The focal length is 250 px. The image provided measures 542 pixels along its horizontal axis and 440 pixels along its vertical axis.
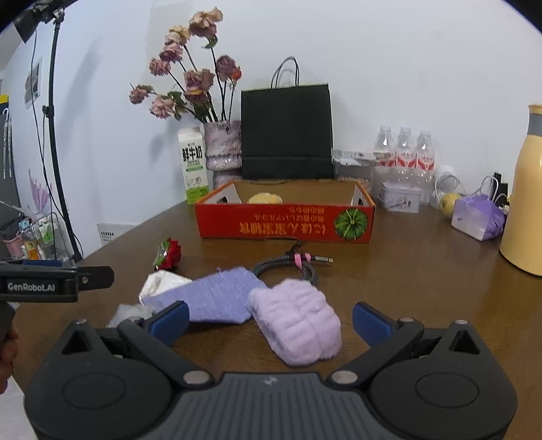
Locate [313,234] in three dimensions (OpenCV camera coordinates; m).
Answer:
(0.074, -0.017, 0.443)

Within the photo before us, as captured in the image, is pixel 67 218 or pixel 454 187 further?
pixel 67 218

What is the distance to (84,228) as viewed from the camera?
124.1 centimetres

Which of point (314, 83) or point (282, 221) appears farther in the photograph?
point (314, 83)

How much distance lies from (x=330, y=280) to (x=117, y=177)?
111.5 centimetres

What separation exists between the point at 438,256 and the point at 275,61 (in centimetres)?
71.0

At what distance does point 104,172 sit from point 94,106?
0.363 m

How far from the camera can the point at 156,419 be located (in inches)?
1.52

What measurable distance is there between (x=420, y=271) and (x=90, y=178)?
1.453 m

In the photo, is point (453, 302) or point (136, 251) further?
point (136, 251)

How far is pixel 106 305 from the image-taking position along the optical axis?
0.293 meters

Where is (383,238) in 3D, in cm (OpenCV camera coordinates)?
(21.4, -1.1, 45.2)

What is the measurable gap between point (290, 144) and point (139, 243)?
1.492 feet

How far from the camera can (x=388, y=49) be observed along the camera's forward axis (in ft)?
1.716

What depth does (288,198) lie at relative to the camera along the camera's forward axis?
25.78 inches

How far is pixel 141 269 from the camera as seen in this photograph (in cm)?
38.4

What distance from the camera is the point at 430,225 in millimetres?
501

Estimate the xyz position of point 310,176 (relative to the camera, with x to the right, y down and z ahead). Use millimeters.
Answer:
(104, -182, 658)

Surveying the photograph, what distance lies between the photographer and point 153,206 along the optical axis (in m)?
1.006

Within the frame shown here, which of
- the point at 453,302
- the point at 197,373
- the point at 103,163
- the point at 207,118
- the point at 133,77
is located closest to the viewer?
the point at 197,373

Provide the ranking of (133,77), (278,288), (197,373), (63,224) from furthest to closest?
1. (63,224)
2. (133,77)
3. (278,288)
4. (197,373)

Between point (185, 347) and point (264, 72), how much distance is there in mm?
785

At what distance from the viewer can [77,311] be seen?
275mm
